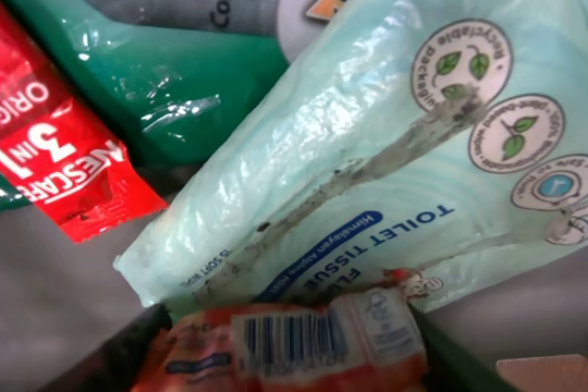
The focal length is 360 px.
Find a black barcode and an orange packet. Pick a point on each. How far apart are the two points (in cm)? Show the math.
Black barcode: at (284, 338), depth ≈ 7.3 cm
Orange packet: at (259, 359), depth ≈ 6.9 cm
Offset in the image plane ≈ 0.6 cm
Depth offset = 7.3 − 6.9 = 0.4 cm
Distance = √(offset in the image plane² + depth offset²) = √(0.6² + 0.4²) = 0.7 cm
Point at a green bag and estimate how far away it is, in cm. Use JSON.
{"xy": [173, 87], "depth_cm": 7.9}
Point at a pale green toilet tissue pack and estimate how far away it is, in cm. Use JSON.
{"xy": [369, 163], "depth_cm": 6.7}
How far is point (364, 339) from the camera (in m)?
0.072
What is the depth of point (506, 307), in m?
0.113
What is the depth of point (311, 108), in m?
0.064
